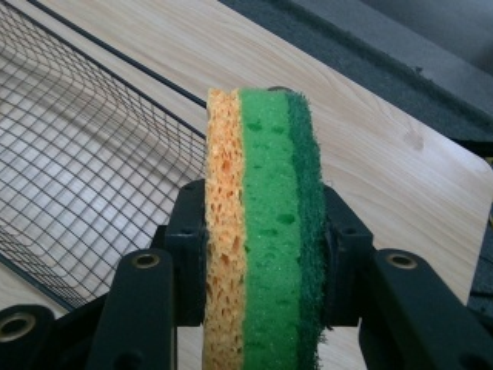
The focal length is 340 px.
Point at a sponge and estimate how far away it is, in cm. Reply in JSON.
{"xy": [264, 178], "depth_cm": 8.1}
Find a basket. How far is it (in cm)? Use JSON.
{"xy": [54, 182], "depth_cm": 29.2}
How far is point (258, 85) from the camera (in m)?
0.365
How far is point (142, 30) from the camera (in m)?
0.364
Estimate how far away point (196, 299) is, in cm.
7.9
